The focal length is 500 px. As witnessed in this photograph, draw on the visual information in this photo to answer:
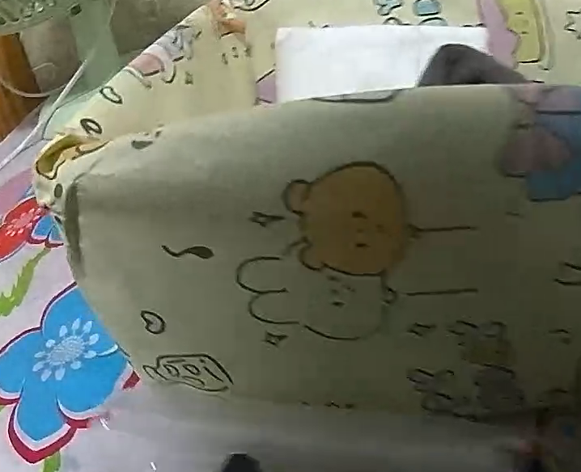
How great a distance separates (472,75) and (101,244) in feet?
0.343

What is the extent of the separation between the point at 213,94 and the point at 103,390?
116 mm

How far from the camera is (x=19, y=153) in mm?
409

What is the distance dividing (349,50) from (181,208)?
0.131 m

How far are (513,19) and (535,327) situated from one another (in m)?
0.155

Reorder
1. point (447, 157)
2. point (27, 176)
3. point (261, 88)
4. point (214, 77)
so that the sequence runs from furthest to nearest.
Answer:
point (27, 176) > point (261, 88) > point (214, 77) > point (447, 157)

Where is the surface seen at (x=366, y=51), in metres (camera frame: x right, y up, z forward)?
(0.027, 0.074, 0.186)

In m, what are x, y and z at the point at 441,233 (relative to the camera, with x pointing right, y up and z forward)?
(0.026, 0.001, 0.084)

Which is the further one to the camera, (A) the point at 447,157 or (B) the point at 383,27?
(B) the point at 383,27

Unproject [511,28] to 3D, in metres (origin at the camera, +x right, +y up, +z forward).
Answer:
(0.091, 0.096, 0.192)

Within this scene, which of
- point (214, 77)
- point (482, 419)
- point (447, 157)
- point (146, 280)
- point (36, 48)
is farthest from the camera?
point (36, 48)

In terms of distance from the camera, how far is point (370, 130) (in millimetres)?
74

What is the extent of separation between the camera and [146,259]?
0.301 ft

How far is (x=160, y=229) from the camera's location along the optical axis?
0.087 m

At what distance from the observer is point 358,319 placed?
0.101m

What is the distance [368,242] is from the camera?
87 millimetres

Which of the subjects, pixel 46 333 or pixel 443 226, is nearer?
pixel 443 226

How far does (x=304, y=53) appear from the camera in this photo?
0.191 metres

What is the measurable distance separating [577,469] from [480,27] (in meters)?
0.180

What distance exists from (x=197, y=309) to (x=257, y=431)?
0.206 feet

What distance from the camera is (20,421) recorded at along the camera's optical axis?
6.61 inches

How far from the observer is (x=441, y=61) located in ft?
0.435

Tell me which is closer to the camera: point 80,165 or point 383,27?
point 80,165
